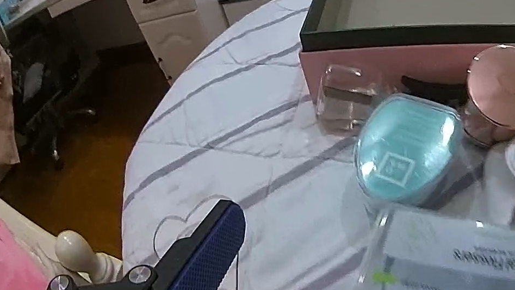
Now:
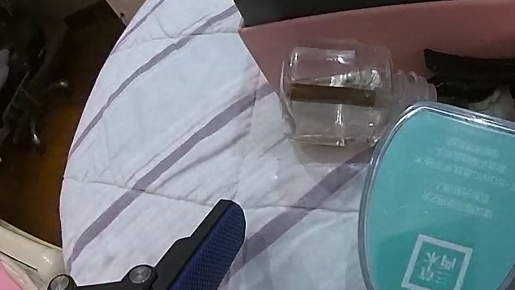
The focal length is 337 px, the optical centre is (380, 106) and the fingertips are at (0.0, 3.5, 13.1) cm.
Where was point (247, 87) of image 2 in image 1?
[293, 96]
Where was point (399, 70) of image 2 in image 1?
[386, 84]
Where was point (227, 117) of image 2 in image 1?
[279, 110]
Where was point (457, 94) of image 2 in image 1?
[418, 95]
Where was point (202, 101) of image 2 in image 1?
[261, 101]
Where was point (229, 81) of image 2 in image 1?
[281, 92]
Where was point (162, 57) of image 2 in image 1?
[233, 75]
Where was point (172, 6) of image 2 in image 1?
[240, 44]
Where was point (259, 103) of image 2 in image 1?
[300, 105]
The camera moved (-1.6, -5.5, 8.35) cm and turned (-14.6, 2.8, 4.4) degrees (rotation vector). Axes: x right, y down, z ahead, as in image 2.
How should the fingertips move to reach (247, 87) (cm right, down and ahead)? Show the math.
Match in image 1: (293, 96)
Lens distortion: small
Corrected for the turn = (293, 96) rotated by (14.6, -2.8, -4.4) degrees = (267, 15)
Disparity in y = 15 - 87 = -72 px
Pixels from centre = 15 - 106 = -91 px
Depth = (focal length × move down - pixels from centre × move ahead) / disparity = (337 × (-5.5) - (-91) × 8.35) / (-72) = (-1853.5 - (-759.85)) / (-72) = -1093.65 / (-72) = 15.2 cm
Right of the camera ≈ -6.3 cm
Down from the camera ≈ -0.9 cm
Offset = (right, down, depth) - fingertips = (-6.3, -0.9, 15.2) - (0.0, 3.5, 13.1) = (-6.3, -4.4, 2.1) cm
Is that point where the fingertips would close? no
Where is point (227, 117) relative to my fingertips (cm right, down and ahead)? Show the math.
Match in image 1: (279, 110)
Lens distortion: significant, but it mostly cancels in the depth
Corrected for the turn = (279, 110) rotated by (14.6, -2.8, -4.4) degrees = (255, 31)
Disparity in y = 31 - 117 = -86 px
Pixels from centre = 31 - 106 = -75 px
Depth = (focal length × move down - pixels from centre × move ahead) / disparity = (337 × (-5.5) - (-75) × 8.35) / (-86) = (-1853.5 - (-626.25)) / (-86) = -1227.25 / (-86) = 14.3 cm
Right of the camera ≈ -7.0 cm
Down from the camera ≈ 0.5 cm
Offset = (right, down, depth) - fingertips = (-7.0, 0.5, 14.3) - (0.0, 3.5, 13.1) = (-7.0, -3.0, 1.2) cm
Is that point where the fingertips would close? no
